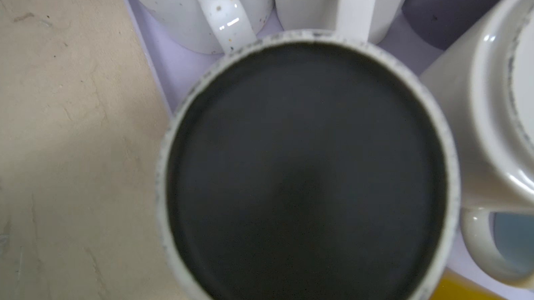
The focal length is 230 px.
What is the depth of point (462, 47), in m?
0.09
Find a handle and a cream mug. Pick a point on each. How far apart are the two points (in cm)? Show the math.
Handle: at (224, 12), depth ~ 10.2 cm
Cream mug: at (526, 85), depth ~ 7.0 cm
Gap across the image ~ 11.3 cm
Depth gap = 10.2 - 7.0 = 3.2 cm
Distance = sqrt(gap across the image**2 + depth gap**2) = sqrt(11.3**2 + 3.2**2) = 11.7 cm
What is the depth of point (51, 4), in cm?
17.2
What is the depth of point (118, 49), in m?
0.17
